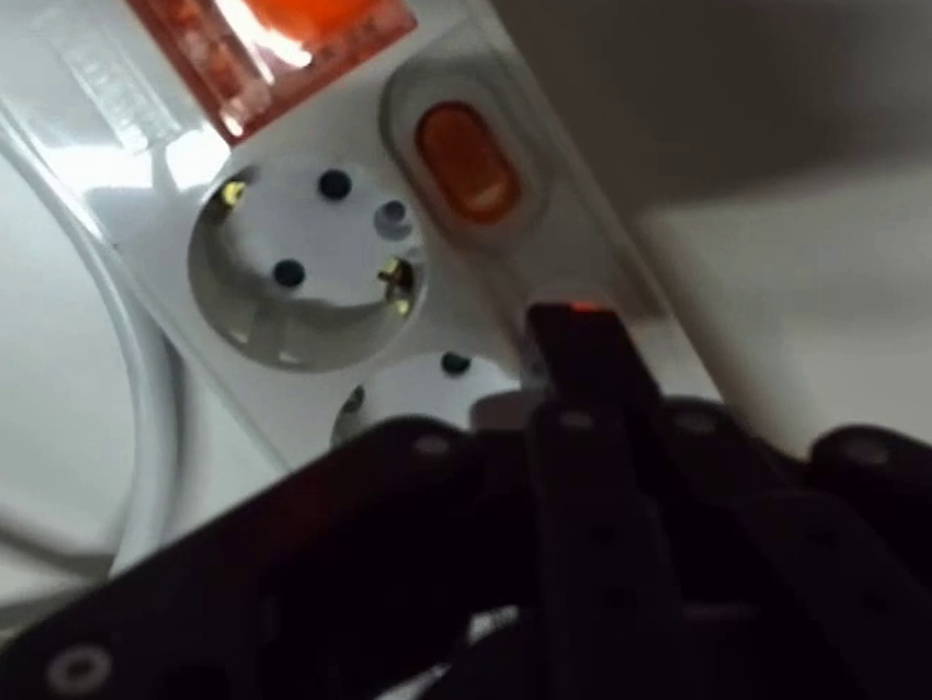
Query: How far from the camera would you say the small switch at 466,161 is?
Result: About 16.8 cm from the camera.
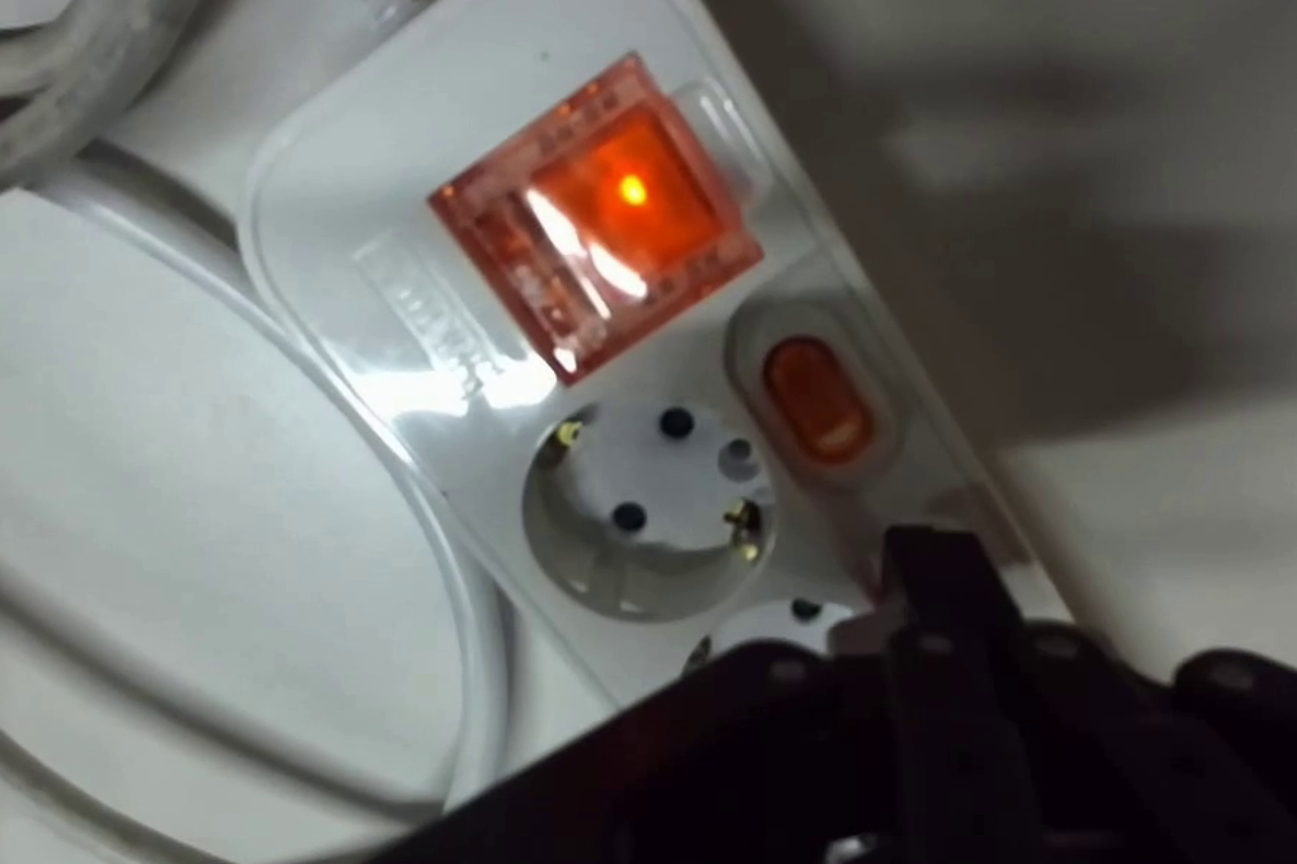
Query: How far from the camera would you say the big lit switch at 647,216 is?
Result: About 14.8 cm from the camera.
